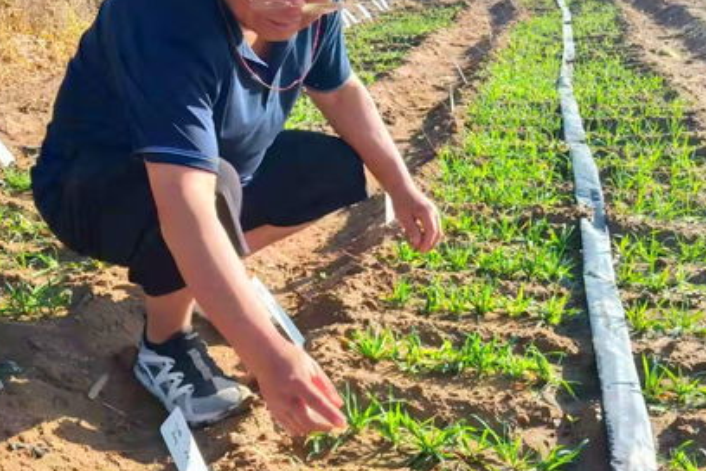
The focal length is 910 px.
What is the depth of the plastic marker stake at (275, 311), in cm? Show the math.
Opposite edges: (251, 280), (303, 346)
Real size ≈ 21.7 cm
Apparent size = √((303 − 251)² + (346 − 280)²) = 84 px
Distance = focal length × real size / apparent size = 910 × 21.7 / 84 = 235.1 cm
